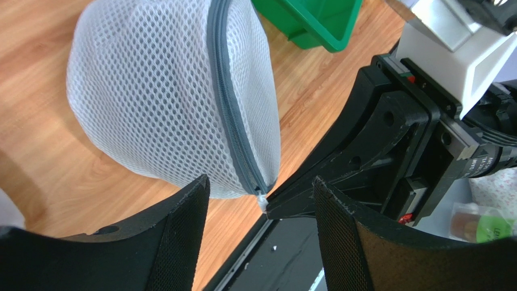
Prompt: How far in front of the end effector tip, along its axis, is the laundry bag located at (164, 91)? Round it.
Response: 0.04 m

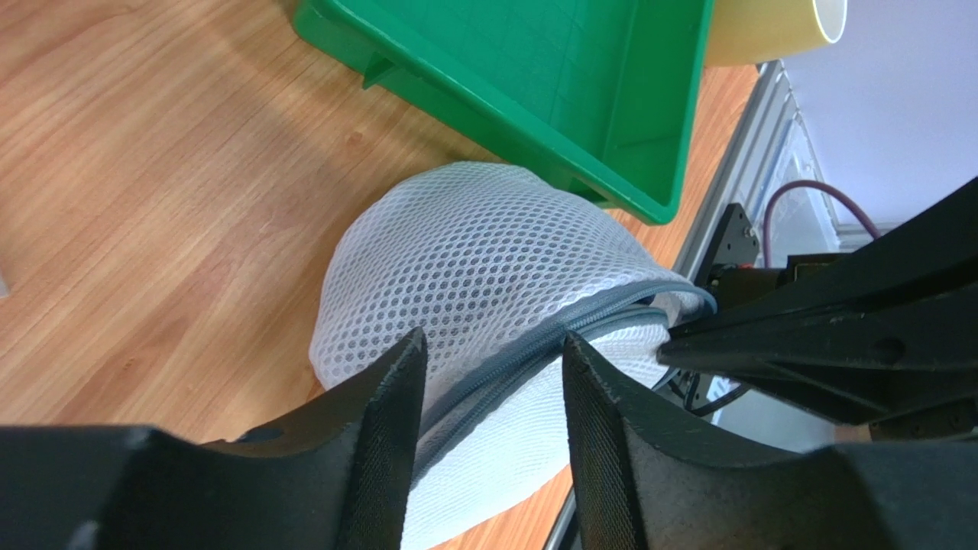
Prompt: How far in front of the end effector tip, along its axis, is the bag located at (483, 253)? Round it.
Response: 0.04 m

